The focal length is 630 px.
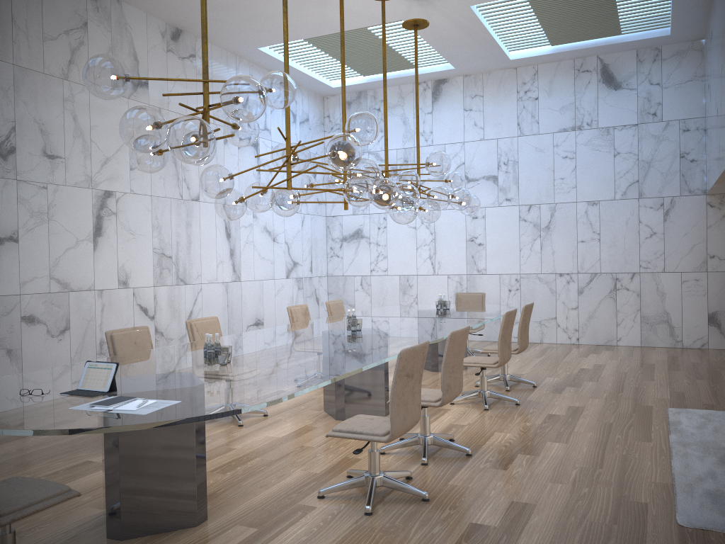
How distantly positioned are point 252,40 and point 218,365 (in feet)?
22.7

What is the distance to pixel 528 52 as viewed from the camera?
10.8 meters

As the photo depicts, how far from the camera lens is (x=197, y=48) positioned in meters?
9.55

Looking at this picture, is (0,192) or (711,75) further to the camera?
(711,75)

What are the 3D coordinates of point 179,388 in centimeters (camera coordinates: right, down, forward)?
(-103, 66, 354)

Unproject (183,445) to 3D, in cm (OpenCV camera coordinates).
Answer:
(-103, 100, 363)

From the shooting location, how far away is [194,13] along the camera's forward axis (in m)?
8.66

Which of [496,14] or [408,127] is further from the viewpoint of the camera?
[408,127]

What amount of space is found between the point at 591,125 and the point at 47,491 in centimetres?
1024

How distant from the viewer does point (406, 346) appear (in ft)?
16.6

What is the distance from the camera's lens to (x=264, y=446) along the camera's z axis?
526cm

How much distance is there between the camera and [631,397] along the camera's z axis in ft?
22.3

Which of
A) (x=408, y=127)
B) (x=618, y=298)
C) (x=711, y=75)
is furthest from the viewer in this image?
(x=408, y=127)

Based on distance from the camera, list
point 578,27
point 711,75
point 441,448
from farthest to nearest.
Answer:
1. point 578,27
2. point 711,75
3. point 441,448

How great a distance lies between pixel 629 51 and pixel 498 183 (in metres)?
3.05

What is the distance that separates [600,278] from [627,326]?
92 cm

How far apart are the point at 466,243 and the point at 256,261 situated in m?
3.95

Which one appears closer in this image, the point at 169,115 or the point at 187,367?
the point at 187,367

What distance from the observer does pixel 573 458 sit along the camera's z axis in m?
4.77

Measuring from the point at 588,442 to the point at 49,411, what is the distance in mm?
4063

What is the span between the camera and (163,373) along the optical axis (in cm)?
404

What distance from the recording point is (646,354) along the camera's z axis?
975cm

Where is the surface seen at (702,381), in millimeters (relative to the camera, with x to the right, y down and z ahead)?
(4110, 1321, 7585)
